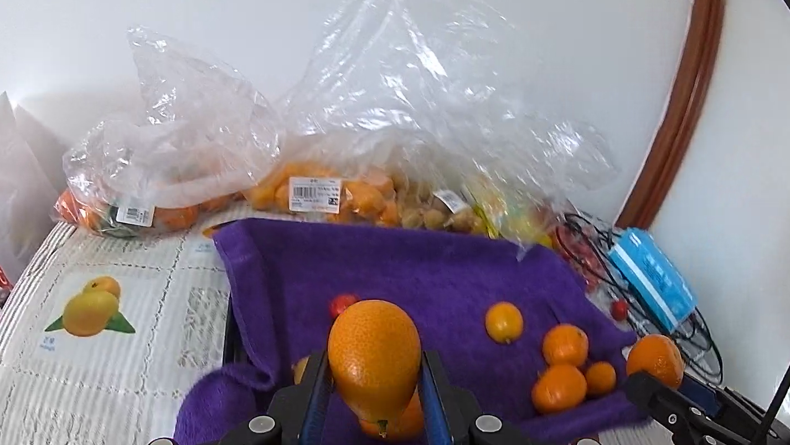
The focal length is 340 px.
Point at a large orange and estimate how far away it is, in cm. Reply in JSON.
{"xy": [374, 352], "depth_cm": 10.4}
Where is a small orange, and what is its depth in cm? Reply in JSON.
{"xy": [565, 344], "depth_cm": 24.9}
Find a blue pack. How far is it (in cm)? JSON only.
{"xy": [635, 254], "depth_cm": 37.7}
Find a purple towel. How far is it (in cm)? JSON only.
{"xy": [288, 269], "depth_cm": 28.3}
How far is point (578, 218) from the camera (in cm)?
44.1
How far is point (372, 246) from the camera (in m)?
0.311
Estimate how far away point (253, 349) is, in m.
0.199
